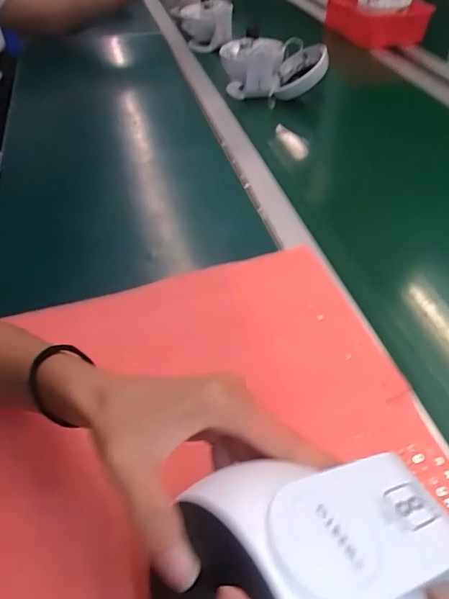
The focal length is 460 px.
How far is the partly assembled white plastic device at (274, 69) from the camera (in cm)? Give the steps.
Edge pixels: (222, 65), (329, 65)
Physical size ~ 20.7 cm
Size in pixels = 329 - 222 = 107 px
Distance from the camera = focal length * physical size / size in pixels = 460 * 20.7 / 107 = 89.0 cm
